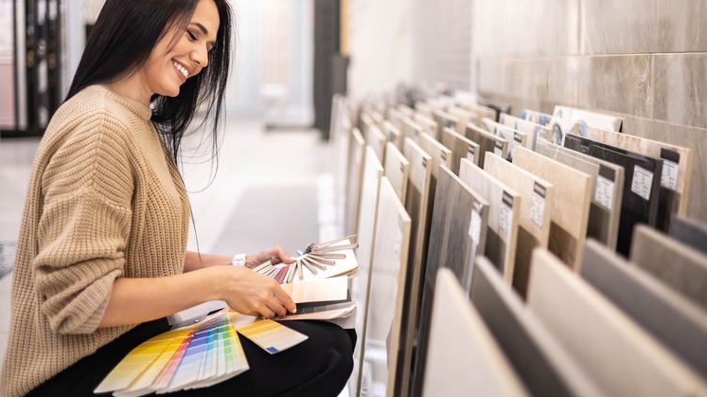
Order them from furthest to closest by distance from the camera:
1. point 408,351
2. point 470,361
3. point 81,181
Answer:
point 408,351 → point 81,181 → point 470,361

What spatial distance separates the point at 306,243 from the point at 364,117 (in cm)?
104

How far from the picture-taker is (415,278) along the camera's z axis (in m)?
1.93

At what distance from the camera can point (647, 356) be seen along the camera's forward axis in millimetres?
724

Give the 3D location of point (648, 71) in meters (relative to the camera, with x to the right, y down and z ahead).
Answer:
(0.87, -0.37, 2.14)

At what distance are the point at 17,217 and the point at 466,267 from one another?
477 centimetres

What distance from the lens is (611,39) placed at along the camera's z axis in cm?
243

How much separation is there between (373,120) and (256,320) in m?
2.27

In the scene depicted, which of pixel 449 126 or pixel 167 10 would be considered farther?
pixel 449 126

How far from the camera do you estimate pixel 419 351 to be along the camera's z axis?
6.05 feet

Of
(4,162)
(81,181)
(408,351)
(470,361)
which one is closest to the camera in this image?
(470,361)

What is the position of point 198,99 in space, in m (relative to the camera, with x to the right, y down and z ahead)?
(-0.45, -0.29, 2.12)

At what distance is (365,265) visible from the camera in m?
2.50

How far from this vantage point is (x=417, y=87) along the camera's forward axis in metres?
6.91

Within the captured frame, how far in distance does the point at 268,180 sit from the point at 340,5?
4.99 metres

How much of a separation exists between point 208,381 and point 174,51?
0.77 meters

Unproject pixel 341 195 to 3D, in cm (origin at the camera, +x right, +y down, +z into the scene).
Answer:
(-8, -2, 475)

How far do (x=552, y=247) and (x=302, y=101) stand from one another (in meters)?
15.9

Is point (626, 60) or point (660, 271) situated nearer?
point (660, 271)

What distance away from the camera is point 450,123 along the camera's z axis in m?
3.08

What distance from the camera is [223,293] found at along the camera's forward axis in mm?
1671

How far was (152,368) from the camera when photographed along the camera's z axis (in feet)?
5.08

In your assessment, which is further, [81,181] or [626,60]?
[626,60]
